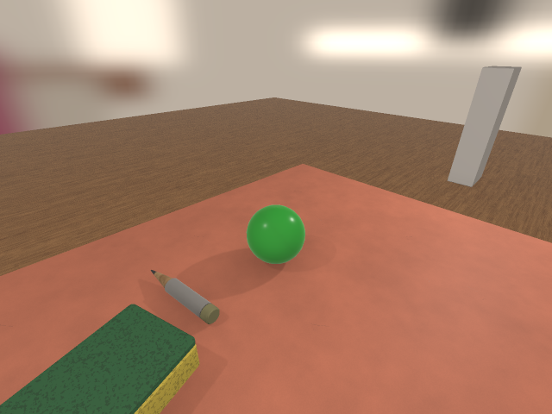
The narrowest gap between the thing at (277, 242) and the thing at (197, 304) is 7.0 cm.
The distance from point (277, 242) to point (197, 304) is 9.6 cm.
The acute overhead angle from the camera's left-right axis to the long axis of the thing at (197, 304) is 38°.
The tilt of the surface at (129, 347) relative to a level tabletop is 0°.
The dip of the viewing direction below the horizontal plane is 28°.
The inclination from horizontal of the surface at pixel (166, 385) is 89°.
